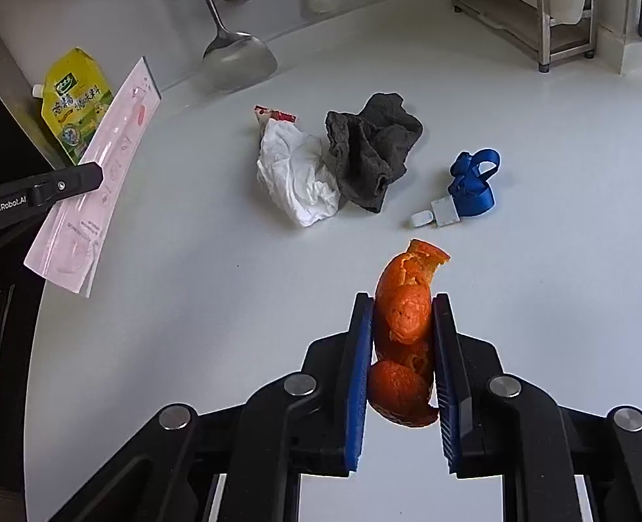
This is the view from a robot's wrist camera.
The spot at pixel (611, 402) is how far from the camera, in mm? 183 mm.
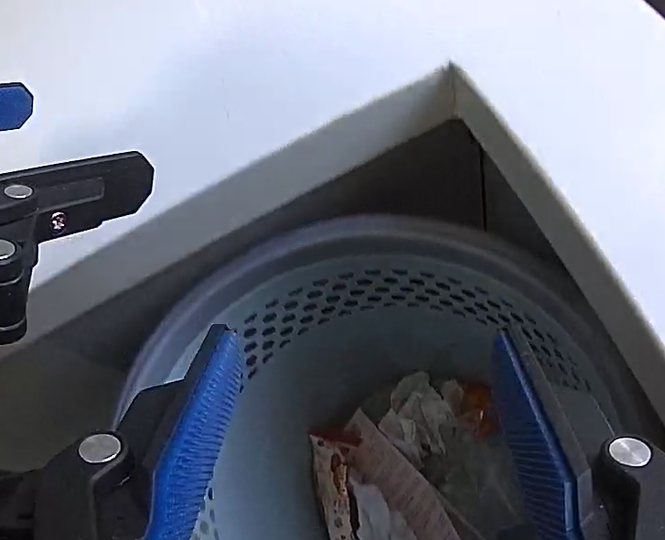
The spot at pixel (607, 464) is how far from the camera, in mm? 73 mm.
